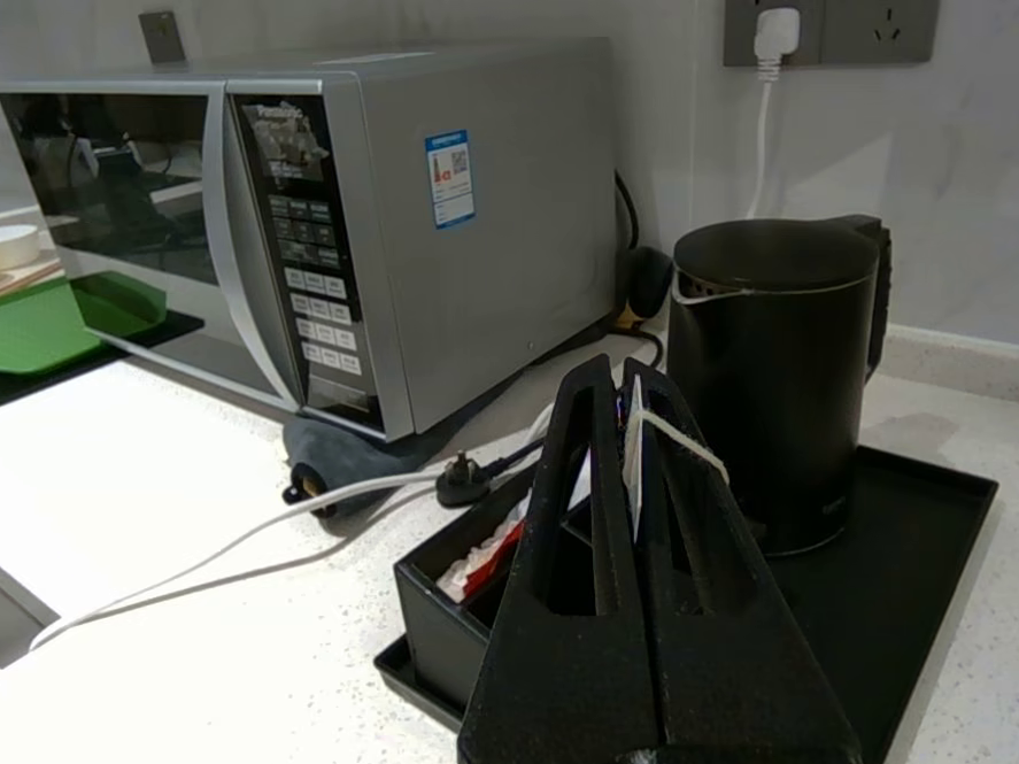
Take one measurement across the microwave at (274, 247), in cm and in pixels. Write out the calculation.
Actual size ≈ 56.0 cm
Opposite edges: (61, 257), (614, 233)
Apparent size = √((614 - 61)² + (257 - 233)²) = 554 px
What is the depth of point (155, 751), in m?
0.376
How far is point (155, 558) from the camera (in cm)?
51.4
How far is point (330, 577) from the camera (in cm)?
48.7
